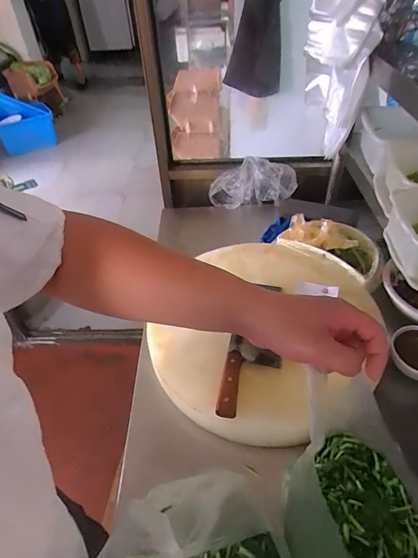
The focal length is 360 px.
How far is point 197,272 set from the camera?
382 mm

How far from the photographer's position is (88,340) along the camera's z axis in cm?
182.5

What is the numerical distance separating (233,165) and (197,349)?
68.7cm

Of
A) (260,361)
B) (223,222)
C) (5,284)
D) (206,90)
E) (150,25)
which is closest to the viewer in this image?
(5,284)

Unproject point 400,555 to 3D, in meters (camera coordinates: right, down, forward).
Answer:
(0.228, 0.329, 0.433)

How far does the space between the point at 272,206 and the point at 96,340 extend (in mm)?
1147

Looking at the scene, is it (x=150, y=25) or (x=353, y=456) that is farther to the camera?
(x=150, y=25)

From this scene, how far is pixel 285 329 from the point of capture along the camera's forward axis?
339mm

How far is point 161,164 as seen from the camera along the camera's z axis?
3.763ft

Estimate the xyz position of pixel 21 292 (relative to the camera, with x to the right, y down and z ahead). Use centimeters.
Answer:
(-17.9, 1.3, 34.7)

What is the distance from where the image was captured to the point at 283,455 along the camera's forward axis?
2.035 ft

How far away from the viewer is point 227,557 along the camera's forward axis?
1.495ft

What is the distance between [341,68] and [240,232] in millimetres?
537

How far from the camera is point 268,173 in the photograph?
1.078m

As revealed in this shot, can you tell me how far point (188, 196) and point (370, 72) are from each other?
0.618 metres

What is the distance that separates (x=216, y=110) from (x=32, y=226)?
2205mm

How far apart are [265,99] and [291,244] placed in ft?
4.483

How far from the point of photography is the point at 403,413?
2.383 feet

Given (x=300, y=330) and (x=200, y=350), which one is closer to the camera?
(x=300, y=330)

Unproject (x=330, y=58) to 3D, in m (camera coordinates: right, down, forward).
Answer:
(0.279, -0.506, 0.833)

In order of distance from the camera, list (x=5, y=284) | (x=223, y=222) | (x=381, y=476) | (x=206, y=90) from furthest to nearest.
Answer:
(x=206, y=90)
(x=223, y=222)
(x=381, y=476)
(x=5, y=284)

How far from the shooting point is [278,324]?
13.48 inches

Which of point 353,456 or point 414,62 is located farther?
point 414,62
